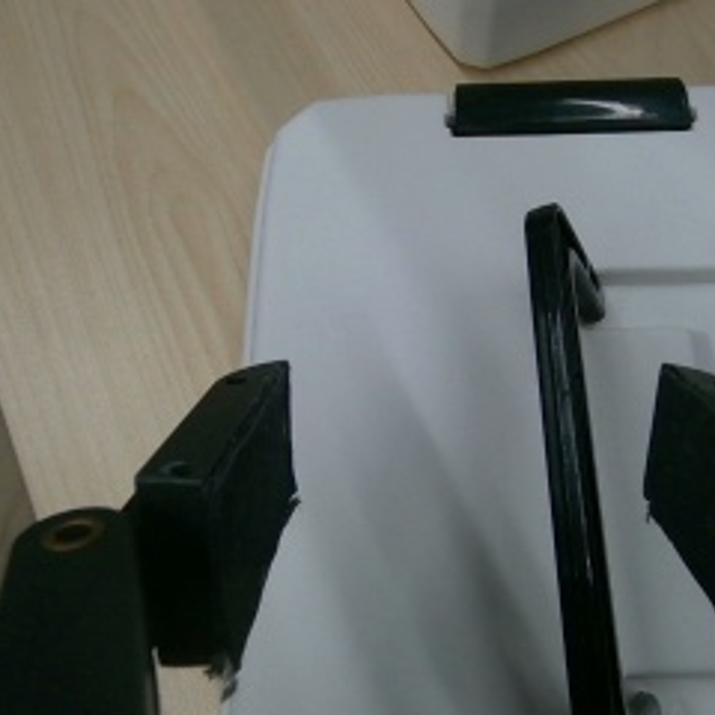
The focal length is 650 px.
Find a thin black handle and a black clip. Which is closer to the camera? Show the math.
Thin black handle: at (561, 448), depth ≈ 12.0 cm
Black clip: at (567, 102), depth ≈ 18.8 cm
Depths: 12.0 < 18.8
Closer: thin black handle
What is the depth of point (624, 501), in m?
0.159
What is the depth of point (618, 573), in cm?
15.3
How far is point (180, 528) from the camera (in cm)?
7.2
